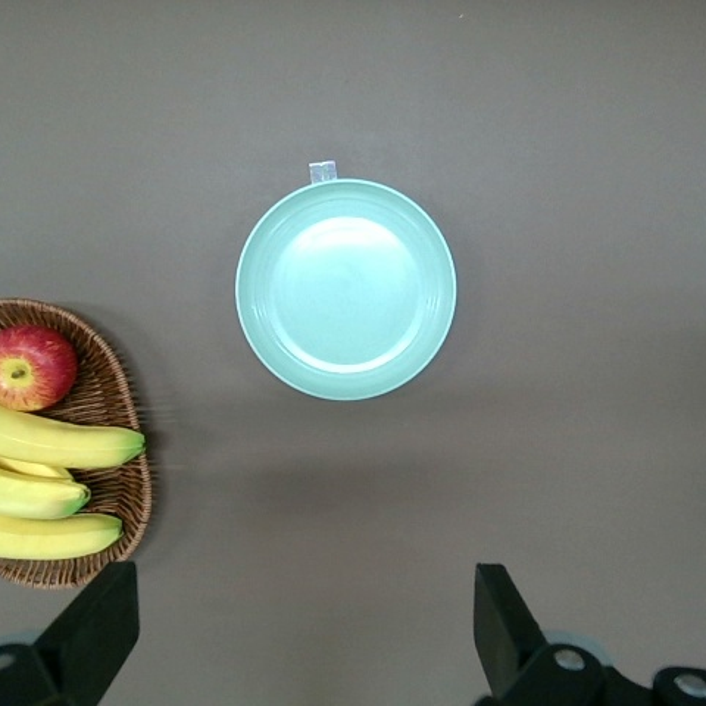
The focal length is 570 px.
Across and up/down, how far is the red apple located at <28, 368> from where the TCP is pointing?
Left by 10.1 inches, then up by 1.1 inches
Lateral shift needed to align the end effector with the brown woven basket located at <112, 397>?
Left by 8.1 inches
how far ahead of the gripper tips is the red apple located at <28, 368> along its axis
12.5 inches
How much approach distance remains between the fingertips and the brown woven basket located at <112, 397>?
14.4 inches
